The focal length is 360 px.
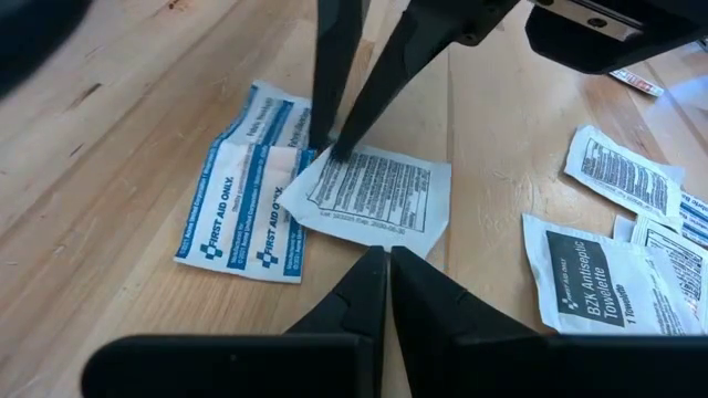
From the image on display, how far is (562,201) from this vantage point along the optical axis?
158 mm

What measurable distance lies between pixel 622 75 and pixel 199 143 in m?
0.295

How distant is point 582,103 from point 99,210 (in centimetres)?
25.5

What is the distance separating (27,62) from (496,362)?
180 millimetres

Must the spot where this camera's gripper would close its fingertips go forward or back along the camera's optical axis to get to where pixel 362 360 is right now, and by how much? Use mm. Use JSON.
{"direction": "back", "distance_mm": 74}

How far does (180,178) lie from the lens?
0.118 m

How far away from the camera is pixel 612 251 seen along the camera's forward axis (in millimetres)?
143

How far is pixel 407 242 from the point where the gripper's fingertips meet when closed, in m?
0.017

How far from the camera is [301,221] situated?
0.118 m

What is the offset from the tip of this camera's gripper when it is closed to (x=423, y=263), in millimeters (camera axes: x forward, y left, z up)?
(-17, -7, 3)

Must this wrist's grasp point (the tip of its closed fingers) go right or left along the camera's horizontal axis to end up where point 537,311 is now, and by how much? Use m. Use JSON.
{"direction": "right", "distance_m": 0.051}

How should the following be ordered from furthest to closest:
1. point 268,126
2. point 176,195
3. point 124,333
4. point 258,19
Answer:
point 258,19 > point 268,126 > point 176,195 > point 124,333

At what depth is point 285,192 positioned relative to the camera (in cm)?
12.4

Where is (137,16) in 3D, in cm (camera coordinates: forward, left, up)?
(16.5, 10.2, 8.7)

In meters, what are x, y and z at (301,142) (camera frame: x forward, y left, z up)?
(0.141, 0.022, 0.024)

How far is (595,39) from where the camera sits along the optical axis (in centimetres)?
13.1

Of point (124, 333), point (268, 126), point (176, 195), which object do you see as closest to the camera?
point (124, 333)

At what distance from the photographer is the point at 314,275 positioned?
0.357ft

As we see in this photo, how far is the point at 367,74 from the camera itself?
0.598ft

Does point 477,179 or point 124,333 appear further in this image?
point 477,179

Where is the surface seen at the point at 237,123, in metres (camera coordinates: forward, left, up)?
(0.139, 0.046, 0.031)

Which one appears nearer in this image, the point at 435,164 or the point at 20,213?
the point at 20,213

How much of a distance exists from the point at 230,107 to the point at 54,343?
0.313 ft

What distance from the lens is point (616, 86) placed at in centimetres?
25.1

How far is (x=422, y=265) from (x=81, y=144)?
0.379ft

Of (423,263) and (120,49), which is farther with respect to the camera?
(120,49)

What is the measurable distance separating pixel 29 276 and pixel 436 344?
10.0 cm
